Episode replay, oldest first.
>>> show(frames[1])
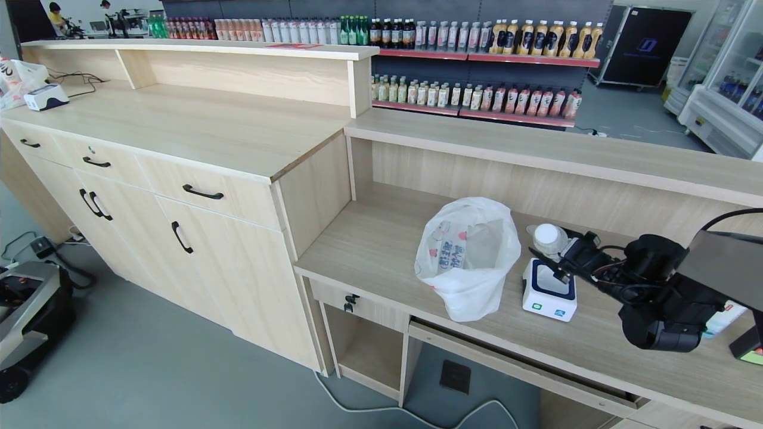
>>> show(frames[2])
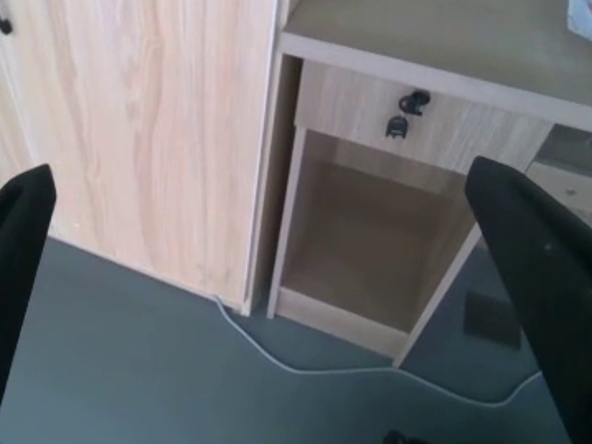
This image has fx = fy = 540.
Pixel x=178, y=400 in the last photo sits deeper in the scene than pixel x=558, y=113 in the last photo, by 0.39 m.
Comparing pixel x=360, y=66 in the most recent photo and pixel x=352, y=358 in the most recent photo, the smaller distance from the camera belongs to pixel x=360, y=66 in the most recent photo.
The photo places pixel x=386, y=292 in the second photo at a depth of 1.09 m.
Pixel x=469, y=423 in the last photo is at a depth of 1.08 m.
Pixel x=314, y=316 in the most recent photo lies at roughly 1.11 m from the camera.
